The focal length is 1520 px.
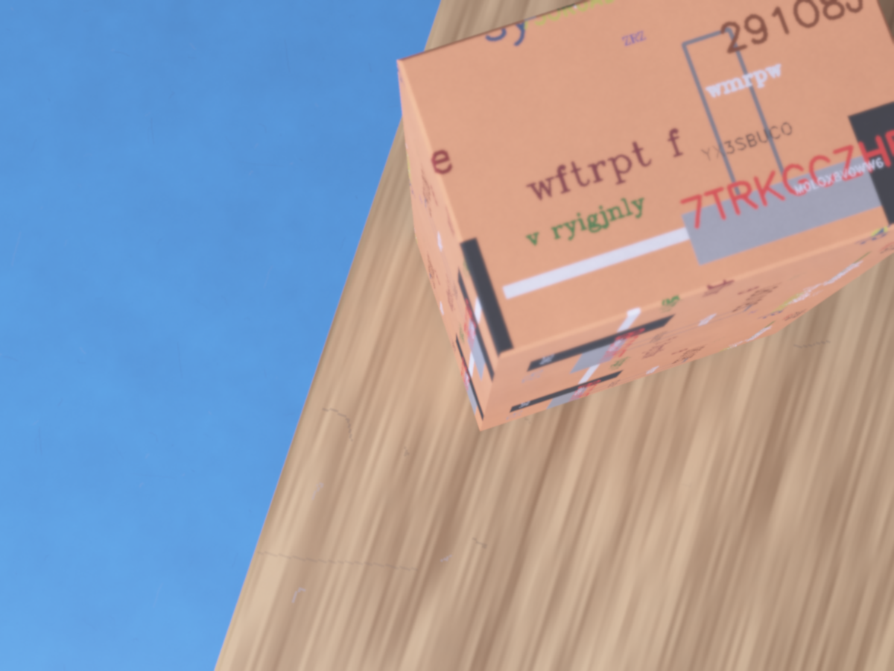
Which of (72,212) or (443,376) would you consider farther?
(72,212)

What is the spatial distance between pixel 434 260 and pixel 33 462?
91.5 centimetres

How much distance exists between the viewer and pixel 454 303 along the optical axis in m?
0.37

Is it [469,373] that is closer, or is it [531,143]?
[531,143]

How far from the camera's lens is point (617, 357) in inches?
14.24

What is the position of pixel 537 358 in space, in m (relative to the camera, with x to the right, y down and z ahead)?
(0.018, 0.005, 0.308)

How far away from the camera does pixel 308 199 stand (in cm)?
126.8

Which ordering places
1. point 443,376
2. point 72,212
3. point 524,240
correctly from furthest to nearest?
1. point 72,212
2. point 443,376
3. point 524,240

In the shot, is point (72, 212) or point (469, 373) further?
point (72, 212)

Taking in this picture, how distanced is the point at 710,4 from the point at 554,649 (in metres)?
0.21

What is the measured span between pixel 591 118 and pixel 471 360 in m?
0.10

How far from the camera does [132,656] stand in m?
1.21

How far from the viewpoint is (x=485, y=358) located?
1.052 ft

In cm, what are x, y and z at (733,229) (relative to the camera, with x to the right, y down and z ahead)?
(5.4, -2.0, 28.8)

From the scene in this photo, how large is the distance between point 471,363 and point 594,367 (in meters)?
0.03

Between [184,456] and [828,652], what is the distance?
2.822ft

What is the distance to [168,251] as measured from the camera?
4.139 feet

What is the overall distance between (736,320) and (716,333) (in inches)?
0.74

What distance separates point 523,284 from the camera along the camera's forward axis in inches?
11.29

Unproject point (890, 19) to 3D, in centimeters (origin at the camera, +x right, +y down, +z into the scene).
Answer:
(13.6, -9.7, 46.7)

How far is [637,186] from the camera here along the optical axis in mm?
290

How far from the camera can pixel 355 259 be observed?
1.503 ft

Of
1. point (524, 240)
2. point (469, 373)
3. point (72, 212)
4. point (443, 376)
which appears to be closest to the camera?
point (524, 240)
